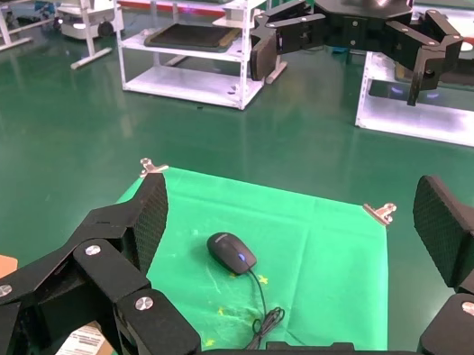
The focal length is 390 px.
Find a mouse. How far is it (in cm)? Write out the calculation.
Pixel: (227, 248)
Edge pixels: (213, 234), (248, 269)
Size in pixels = sqrt((248 - 213)^2 + (269 - 234)^2) = 49 px
True size: about 8.8 cm
Depth = focal length * true size / size in pixels = 390 * 8.8 / 49 = 70.0 cm
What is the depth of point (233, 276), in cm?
67.8
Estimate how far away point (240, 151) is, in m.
2.28
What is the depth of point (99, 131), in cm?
239.2
